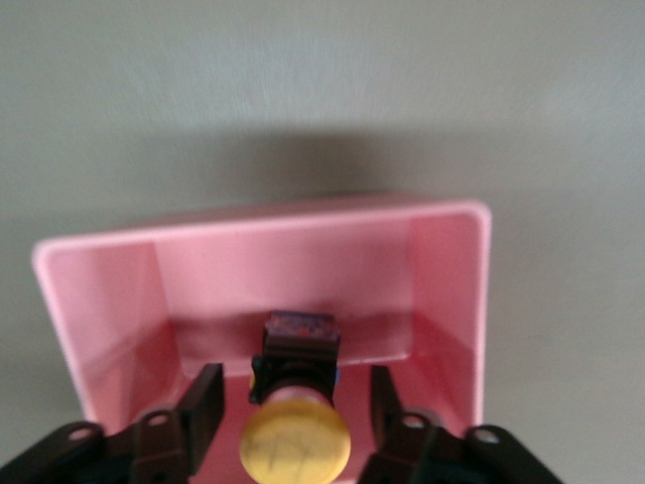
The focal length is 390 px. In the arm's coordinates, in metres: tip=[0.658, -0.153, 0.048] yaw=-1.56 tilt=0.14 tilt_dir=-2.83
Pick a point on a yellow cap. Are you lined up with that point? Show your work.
Yellow cap: at (296, 443)
Where the gripper would land: (299, 385)
Error right in the image ≈ 0.000 m
Error up in the image ≈ 0.000 m
Image right, in the arm's axes = (cos(yaw), sin(yaw)) = (cos(-1.56), sin(-1.56)) = (0.011, -1.000)
Image up, in the arm's axes = (-sin(yaw), cos(yaw)) = (1.000, 0.011)
Move = error right × image right + error up × image up = 0.000 × (0.011, -1.000) + 0.000 × (1.000, 0.011) = (0.000, 0.000) m
Goal = tip + move = (0.658, -0.153) + (0.000, 0.000) = (0.658, -0.153) m
Length of the move = √(0.000² + 0.000²) = 0.000 m
Lined up (within 0.02 m)? 0.000 < 0.02, so yes
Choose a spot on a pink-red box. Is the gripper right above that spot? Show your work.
Pink-red box: at (159, 299)
Where the gripper would land: (299, 385)
Error right in the image ≈ -0.068 m
Error up in the image ≈ 0.026 m
Image right, in the arm's axes = (cos(yaw), sin(yaw)) = (cos(-1.56), sin(-1.56)) = (0.011, -1.000)
Image up, in the arm's axes = (-sin(yaw), cos(yaw)) = (1.000, 0.011)
Move = error right × image right + error up × image up = -0.068 × (0.011, -1.000) + 0.026 × (1.000, 0.011) = (0.025, 0.068) m
Goal = tip + move = (0.658, -0.153) + (0.025, 0.068) = (0.683, -0.085) m
Length of the move = √(0.025² + 0.068²) = 0.072 m
Lined up (within 0.02 m)? 0.072 ≥ 0.02, so no
